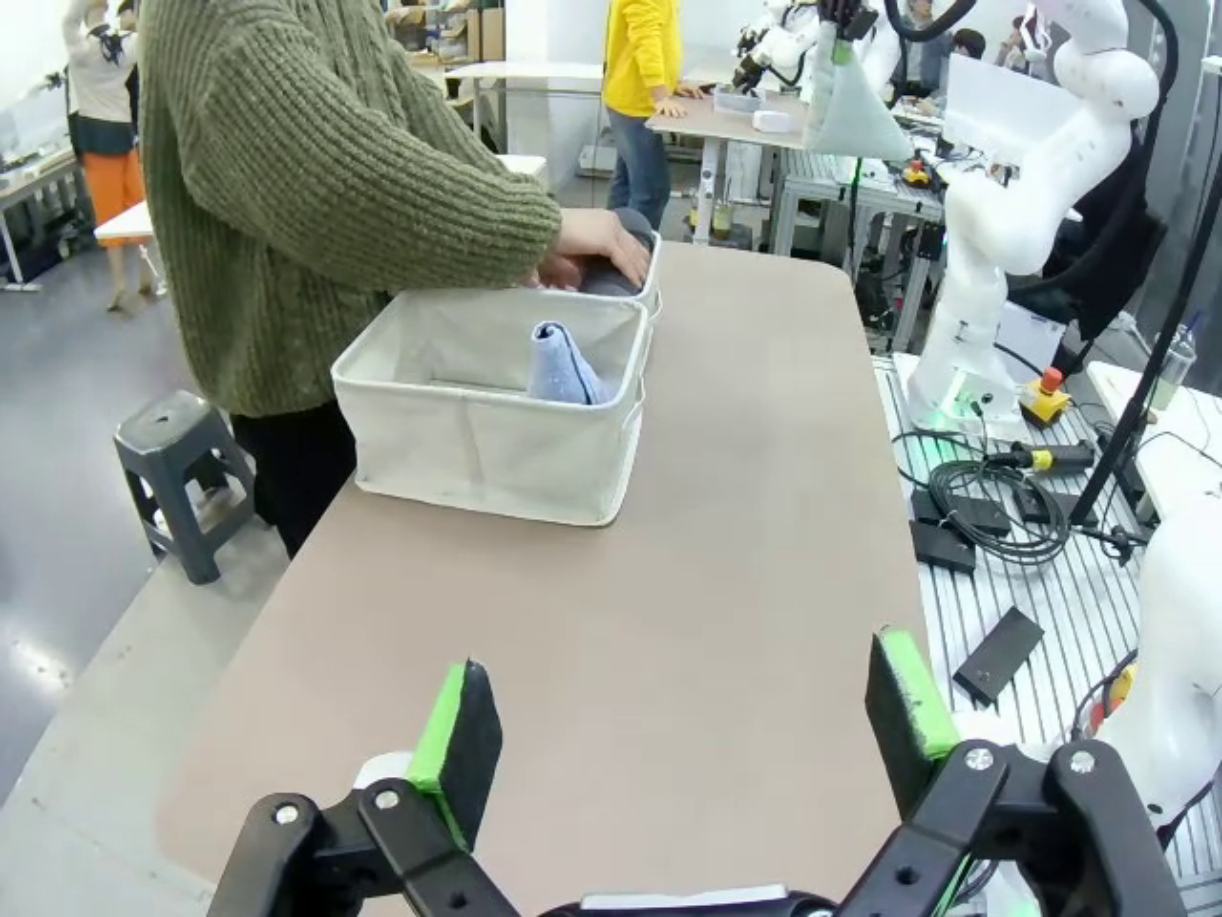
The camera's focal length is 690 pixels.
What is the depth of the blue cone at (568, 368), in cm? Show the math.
Physical size ≈ 5.7 cm
Edges: (566, 401), (571, 336)
Apparent size = √((571 - 566)² + (401 - 336)²) = 65 px
Distance from the camera = focal length · physical size / apparent size = 690 · 5.7 / 65 = 60.5 cm
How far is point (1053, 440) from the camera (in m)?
1.047
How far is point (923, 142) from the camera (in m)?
2.811
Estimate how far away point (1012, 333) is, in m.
2.100
